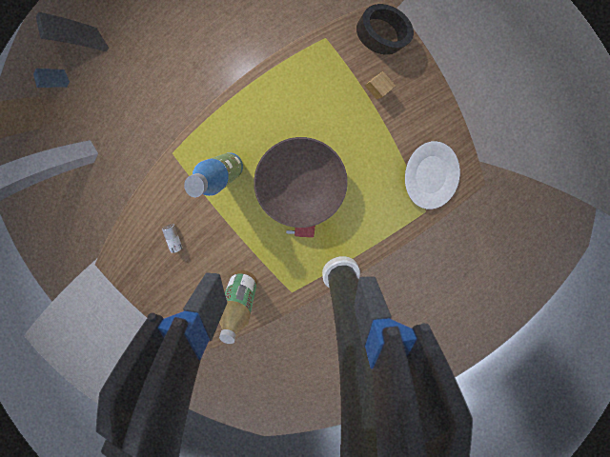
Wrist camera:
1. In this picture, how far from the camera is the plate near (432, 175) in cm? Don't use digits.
Forty-two centimetres
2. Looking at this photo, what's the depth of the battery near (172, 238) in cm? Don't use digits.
Forty-four centimetres
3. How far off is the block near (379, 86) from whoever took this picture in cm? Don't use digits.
Thirty-two centimetres
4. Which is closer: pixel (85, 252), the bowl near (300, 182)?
The bowl near (300, 182)
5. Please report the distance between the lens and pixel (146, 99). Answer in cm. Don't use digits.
Ninety-one centimetres
